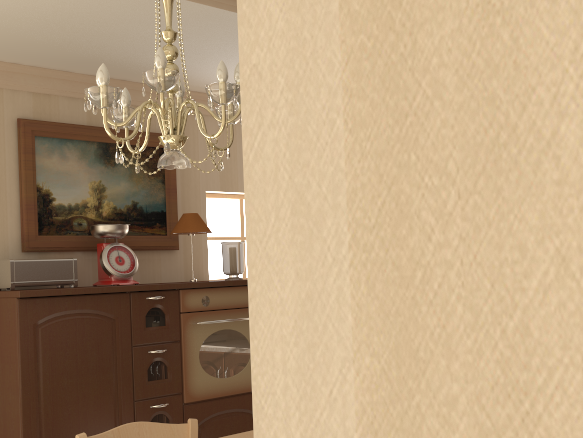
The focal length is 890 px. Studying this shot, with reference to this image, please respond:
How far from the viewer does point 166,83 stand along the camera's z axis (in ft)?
8.08

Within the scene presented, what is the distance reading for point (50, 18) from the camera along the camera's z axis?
3.87m

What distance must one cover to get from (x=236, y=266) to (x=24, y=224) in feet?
3.83

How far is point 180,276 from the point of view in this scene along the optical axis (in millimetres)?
5339

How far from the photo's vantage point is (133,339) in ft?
14.8

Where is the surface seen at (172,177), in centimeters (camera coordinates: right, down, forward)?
(-70, -24, 530)

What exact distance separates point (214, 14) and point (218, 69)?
1.42 metres

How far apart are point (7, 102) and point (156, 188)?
3.20 ft

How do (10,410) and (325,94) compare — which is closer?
(325,94)

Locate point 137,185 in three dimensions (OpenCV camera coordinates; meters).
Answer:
(-0.88, -0.19, 5.15)

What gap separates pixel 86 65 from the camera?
15.5 feet

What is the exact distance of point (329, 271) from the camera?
0.30m

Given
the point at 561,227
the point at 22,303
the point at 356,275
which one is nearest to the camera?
the point at 561,227

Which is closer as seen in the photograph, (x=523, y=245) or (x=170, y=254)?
(x=523, y=245)

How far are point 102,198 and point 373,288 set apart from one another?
481 centimetres

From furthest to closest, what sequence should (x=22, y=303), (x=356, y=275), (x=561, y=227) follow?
(x=22, y=303), (x=356, y=275), (x=561, y=227)

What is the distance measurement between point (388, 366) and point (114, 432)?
317 cm

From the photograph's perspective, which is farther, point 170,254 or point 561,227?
point 170,254

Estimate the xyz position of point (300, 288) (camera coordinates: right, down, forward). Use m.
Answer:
(0.00, 0.02, 0.31)

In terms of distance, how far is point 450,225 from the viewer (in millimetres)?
269

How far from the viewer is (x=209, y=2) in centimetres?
373

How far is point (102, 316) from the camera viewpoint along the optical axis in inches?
173

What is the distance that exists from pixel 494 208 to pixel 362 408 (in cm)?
8
